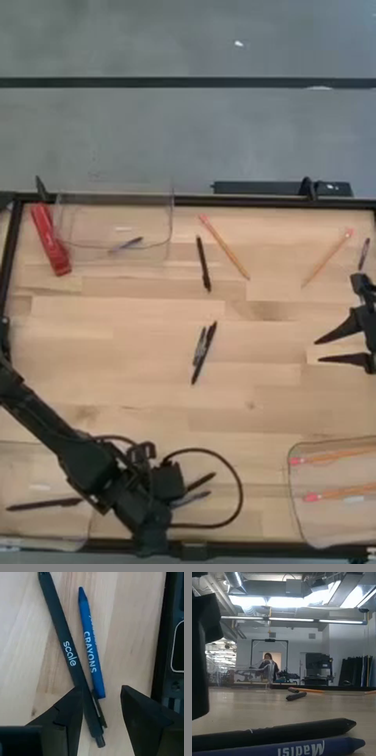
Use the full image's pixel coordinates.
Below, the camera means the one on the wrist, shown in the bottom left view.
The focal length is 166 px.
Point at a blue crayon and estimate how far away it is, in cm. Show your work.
Position in the image: (92, 656)
Edges: (80, 586), (100, 698)
Span in pixels = √((100 − 80)² + (698 − 586)²) = 114 px
Physical span ≈ 8.9 cm
Depth = focal length × physical span ÷ span in pixels = 166 × 8.9 ÷ 114 = 13.0 cm
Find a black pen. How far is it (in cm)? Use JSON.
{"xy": [69, 659], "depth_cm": 12.0}
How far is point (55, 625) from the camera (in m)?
0.123
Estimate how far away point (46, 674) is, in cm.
12.2
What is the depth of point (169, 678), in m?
0.137
